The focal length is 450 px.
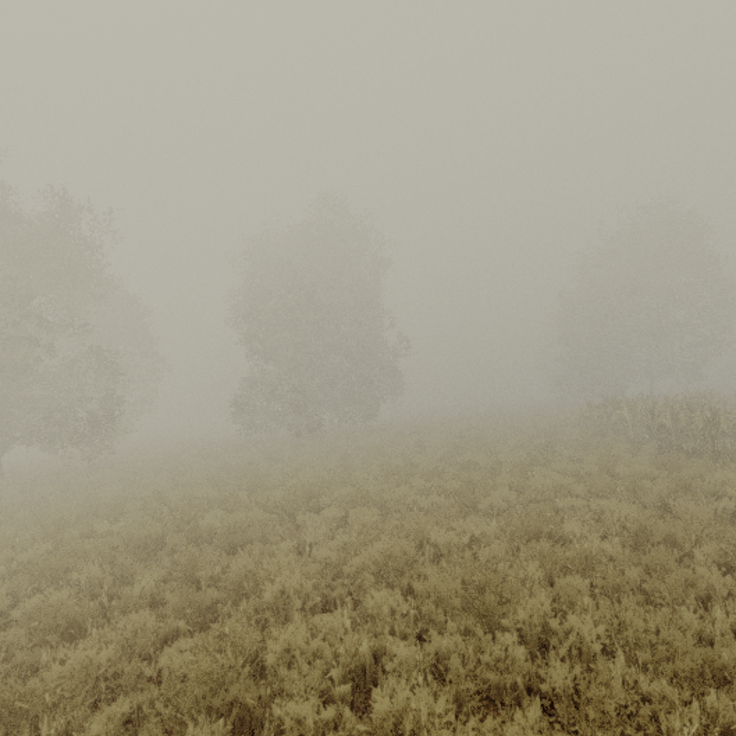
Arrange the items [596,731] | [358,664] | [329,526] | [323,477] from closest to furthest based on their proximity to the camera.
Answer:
1. [596,731]
2. [358,664]
3. [329,526]
4. [323,477]

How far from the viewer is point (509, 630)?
4.51 metres

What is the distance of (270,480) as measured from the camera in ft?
48.2

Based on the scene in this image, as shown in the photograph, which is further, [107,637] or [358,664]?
[107,637]

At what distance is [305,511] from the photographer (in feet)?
34.0

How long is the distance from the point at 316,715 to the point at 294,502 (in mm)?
8091

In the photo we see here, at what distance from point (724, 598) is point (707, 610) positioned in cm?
23

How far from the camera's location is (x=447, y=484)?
35.5 ft

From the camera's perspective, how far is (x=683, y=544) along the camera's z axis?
6.35m

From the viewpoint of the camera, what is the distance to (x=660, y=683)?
11.8 feet

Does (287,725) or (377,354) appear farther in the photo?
(377,354)

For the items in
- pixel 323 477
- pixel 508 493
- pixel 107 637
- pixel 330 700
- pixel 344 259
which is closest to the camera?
pixel 330 700

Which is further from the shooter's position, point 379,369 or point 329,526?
point 379,369

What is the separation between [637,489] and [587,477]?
113cm

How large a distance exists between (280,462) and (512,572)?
14471 mm

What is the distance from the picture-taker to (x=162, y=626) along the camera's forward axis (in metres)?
5.48

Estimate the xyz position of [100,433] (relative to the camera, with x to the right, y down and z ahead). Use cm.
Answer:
(-1372, 336, 2321)

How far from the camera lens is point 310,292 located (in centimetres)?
2906

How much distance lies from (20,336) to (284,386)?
44.3 feet

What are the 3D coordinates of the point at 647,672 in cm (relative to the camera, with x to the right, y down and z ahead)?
(245, 267, 385)

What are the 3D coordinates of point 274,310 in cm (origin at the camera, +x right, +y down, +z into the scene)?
(-612, -376, 2949)

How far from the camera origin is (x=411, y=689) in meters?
4.11
